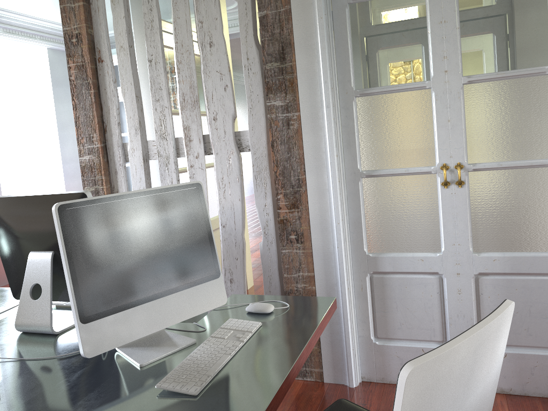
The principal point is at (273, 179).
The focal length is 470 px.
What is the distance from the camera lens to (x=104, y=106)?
2904 millimetres

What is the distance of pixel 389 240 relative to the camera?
242 cm

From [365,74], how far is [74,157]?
5.18 meters

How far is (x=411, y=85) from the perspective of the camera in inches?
90.2

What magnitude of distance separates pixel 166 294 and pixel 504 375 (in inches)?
70.4

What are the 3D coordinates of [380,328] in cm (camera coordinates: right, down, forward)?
(56, 78, 249)

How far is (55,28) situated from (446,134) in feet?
17.8

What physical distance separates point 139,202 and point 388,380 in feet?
5.81

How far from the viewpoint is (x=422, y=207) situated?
2350 millimetres

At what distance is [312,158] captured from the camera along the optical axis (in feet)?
8.05

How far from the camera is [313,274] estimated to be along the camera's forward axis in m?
2.52

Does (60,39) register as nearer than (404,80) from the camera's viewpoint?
No

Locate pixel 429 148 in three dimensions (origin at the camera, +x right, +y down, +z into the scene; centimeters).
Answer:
(76, -15, 231)

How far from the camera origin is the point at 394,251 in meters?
2.42

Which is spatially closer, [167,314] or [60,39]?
[167,314]

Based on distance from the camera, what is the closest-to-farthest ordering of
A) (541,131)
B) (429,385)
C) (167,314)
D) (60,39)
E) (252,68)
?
(429,385), (167,314), (541,131), (252,68), (60,39)

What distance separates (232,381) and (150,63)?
206 cm

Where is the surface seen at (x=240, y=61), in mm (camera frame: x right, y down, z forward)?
(-702, -2434, 9795)

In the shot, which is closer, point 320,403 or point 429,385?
point 429,385

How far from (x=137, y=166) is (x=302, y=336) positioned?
5.89ft

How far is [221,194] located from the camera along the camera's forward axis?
270 centimetres

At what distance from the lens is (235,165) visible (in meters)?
2.65

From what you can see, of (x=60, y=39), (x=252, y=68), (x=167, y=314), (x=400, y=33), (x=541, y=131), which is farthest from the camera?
(x=60, y=39)
